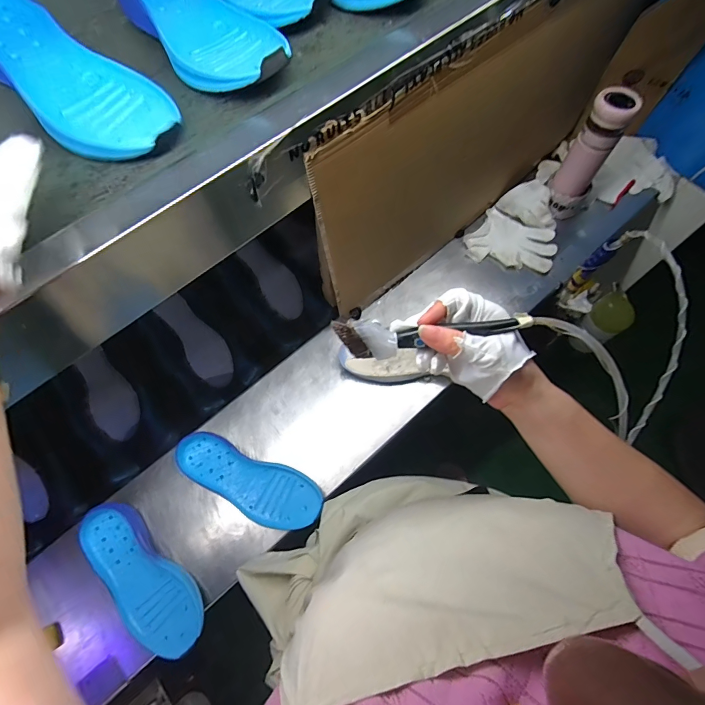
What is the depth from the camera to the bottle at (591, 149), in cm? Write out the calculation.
Edge pixels: (629, 88), (557, 195)
True span parallel to the image plane ≈ 24.1 cm
Span in the image = sqrt((629 - 557)^2 + (195 - 88)^2) = 129 px
Focal length ≈ 400 px
Depth = focal length * true span / span in the image = 400 * 24.1 / 129 = 74.7 cm
